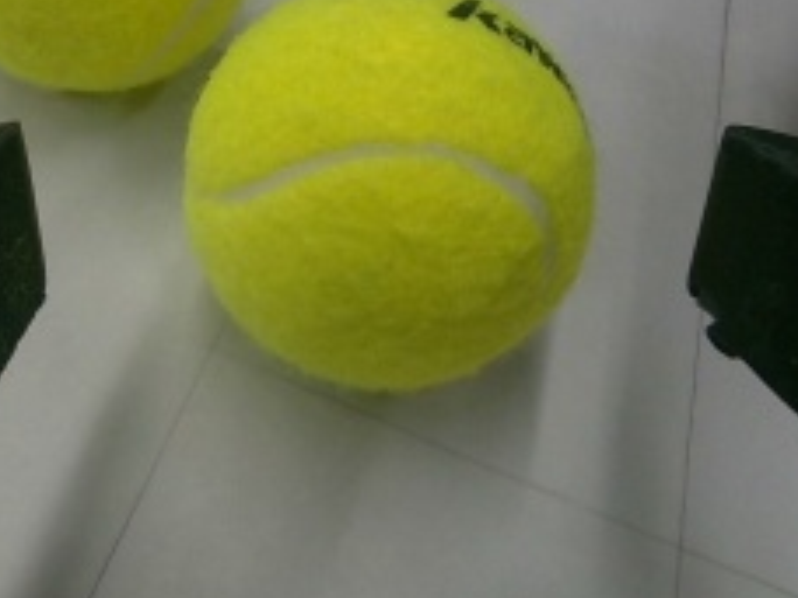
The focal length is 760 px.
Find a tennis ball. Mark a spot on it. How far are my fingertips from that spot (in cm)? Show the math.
Where the fingertips would meet: at (351, 194), depth ≈ 10.8 cm
Tennis ball: at (386, 159), depth ≈ 9.7 cm
Forward = object depth − fingertip depth = 9.7 − 10.8 = -1.1 cm
Right of the fingertips ≈ 0.4 cm
Down from the fingertips ≈ -0.4 cm
Straight-line distance = √(forward² + right² + down²) = √((-1.1)² + 0.4² + (-0.4)²) = 1.2 cm
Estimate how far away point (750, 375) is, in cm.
15.9
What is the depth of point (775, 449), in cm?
15.1
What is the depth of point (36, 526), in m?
0.12
